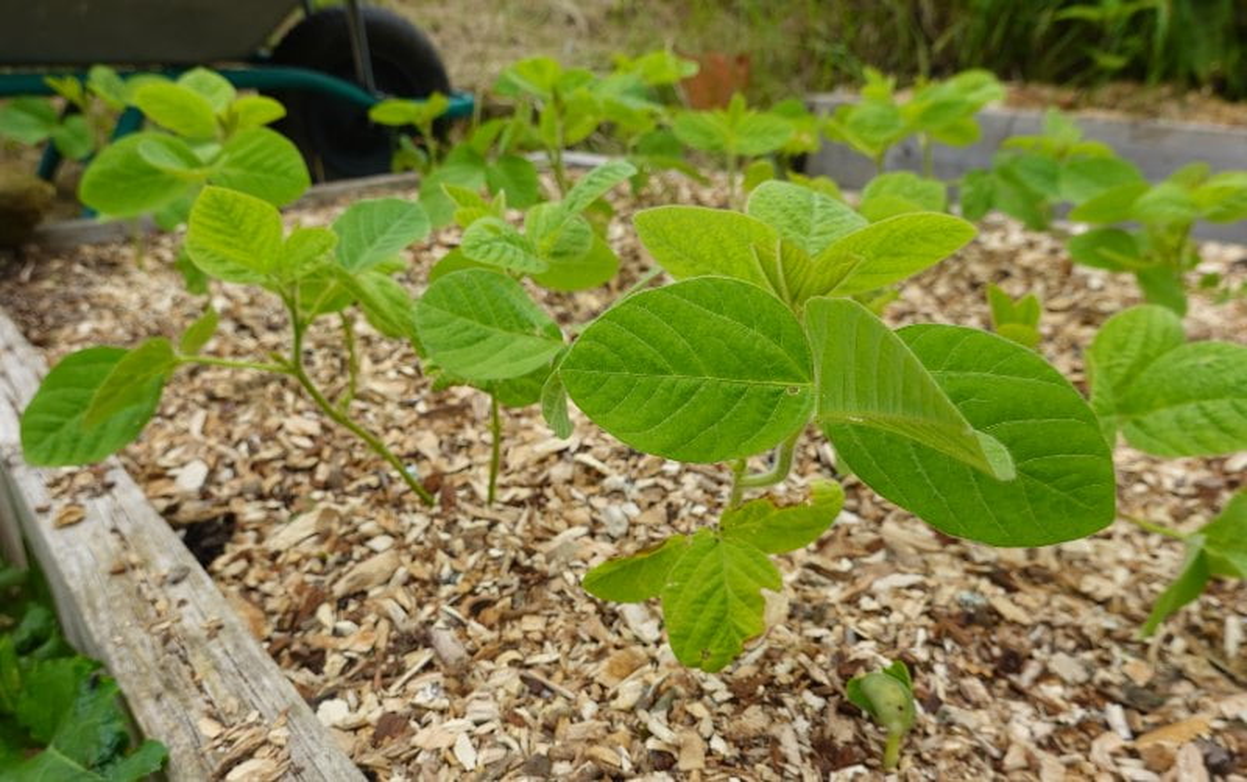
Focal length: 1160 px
Tell me the distance between the camera and the small sprout. Use mm. Reply in plain English. Answer: The distance from the camera to the small sprout is 414 mm.
What depth would a depth sensor at the camera report for the surface at 402,603? Use mm. Reply in plain English. Answer: From the lens, the surface at 402,603 is about 492 mm away.
Is the young plant at 823,374 out past 200 mm from the camera? True or false? Answer: True.
Estimate depth: the broad green leaf at 1018,426. Use mm. Reply in plain English. Answer: The broad green leaf at 1018,426 sits 312 mm from the camera.
Using depth, how far is the broad green leaf at 1018,426 from the green leaf cluster at 192,150? Use mm. Reply in plain English. Answer: The estimated distance from the green leaf cluster at 192,150 to the broad green leaf at 1018,426 is 424 mm.
